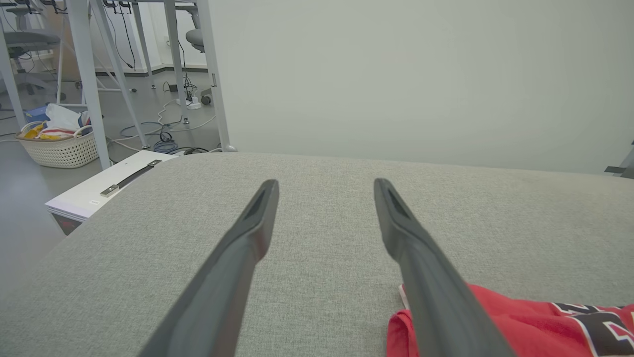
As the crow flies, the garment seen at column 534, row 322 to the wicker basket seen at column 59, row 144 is 154.2 cm.
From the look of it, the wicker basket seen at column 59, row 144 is 99.2 cm from the camera.
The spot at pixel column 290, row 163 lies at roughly 44.6 cm from the camera.
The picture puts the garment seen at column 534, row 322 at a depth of 19.0 cm.
